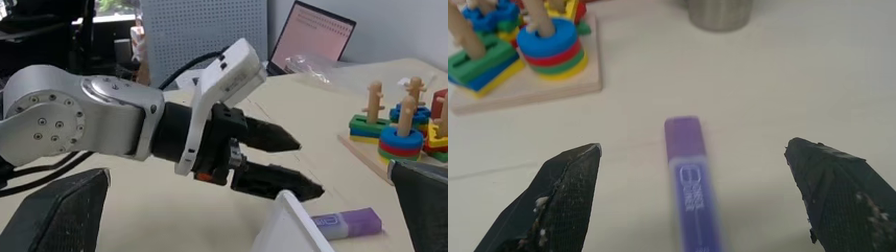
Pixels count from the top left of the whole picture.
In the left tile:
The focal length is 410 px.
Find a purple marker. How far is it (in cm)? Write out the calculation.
Pixel: (347, 222)
Edges: (345, 212), (349, 238)
Size in pixels = sqrt((349 - 345)^2 + (238 - 212)^2) = 26 px
Actual size: about 2.5 cm
Distance from the camera = focal length * actual size / size in pixels = 410 * 2.5 / 26 = 39.4 cm
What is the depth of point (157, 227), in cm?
41.8
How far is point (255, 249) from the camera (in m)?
0.328
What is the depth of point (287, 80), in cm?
82.6
